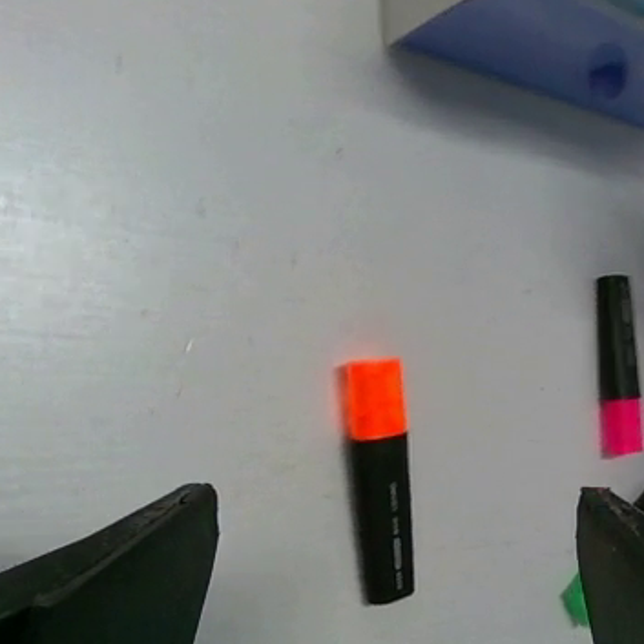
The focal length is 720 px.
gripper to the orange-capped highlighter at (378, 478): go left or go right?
left

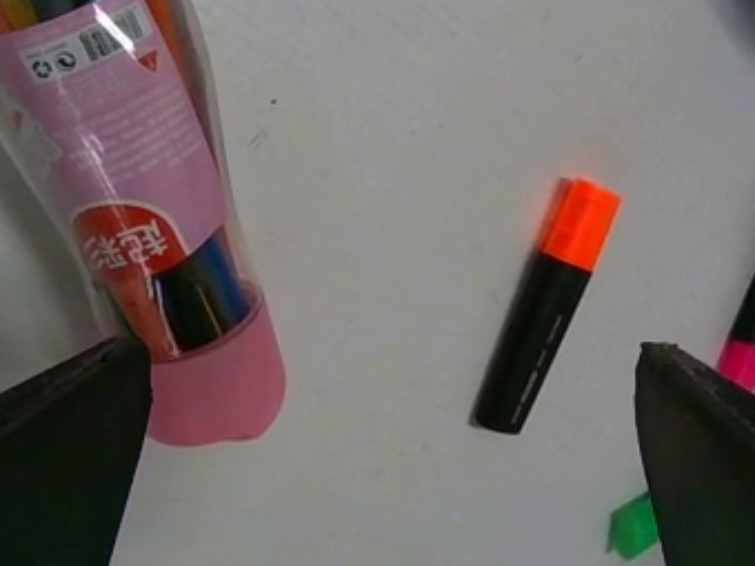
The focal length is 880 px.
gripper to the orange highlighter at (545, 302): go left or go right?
right

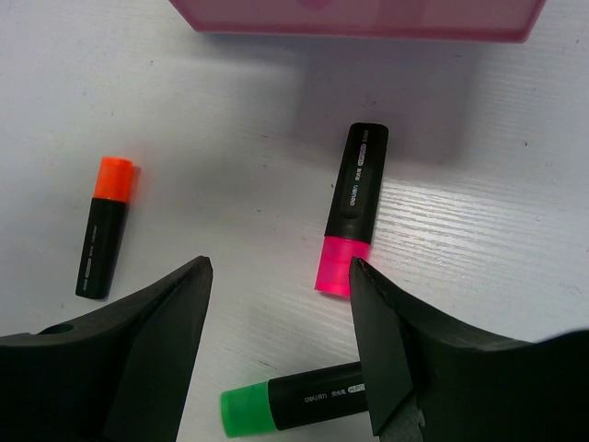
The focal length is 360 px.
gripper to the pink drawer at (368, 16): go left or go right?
right

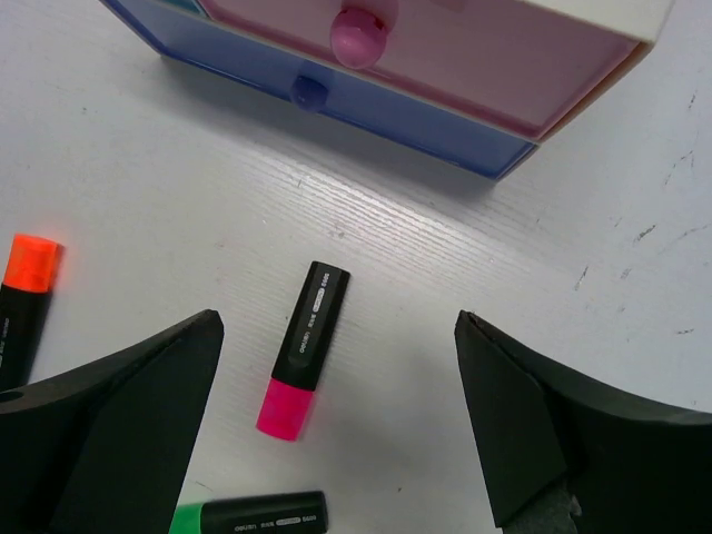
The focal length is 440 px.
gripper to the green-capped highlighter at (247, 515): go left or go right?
left

